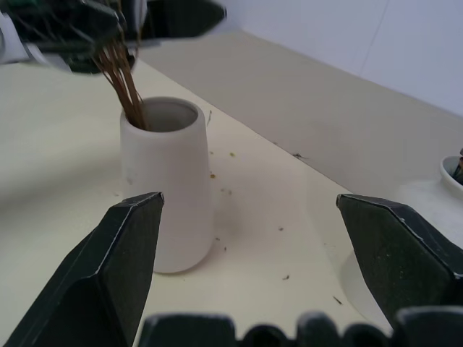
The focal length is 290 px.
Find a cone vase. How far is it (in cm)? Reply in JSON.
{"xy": [168, 187], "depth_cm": 20.0}
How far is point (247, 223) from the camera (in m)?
0.313
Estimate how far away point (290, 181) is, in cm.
38.0
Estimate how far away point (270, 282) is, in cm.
26.2
